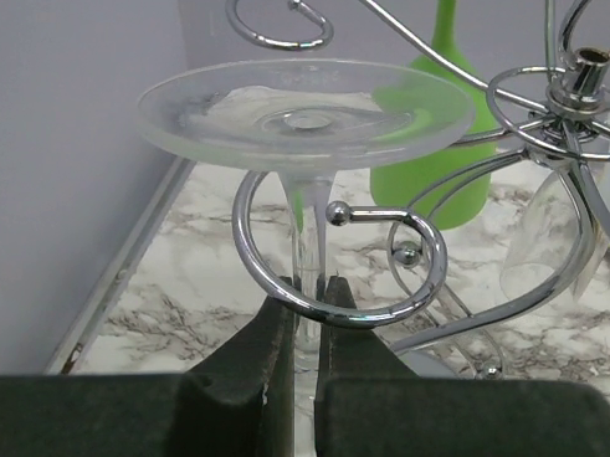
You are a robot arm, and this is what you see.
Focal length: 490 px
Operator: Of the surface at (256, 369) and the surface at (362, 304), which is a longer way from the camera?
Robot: the surface at (362, 304)
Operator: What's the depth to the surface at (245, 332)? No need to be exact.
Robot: 101 mm
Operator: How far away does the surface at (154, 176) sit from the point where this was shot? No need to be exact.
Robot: 616 mm
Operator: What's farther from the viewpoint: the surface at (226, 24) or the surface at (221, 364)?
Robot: the surface at (226, 24)
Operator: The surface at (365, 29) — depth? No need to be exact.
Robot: 584 mm
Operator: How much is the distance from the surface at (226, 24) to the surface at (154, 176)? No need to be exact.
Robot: 214 mm
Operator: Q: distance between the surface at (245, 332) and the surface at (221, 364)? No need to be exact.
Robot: 18 mm
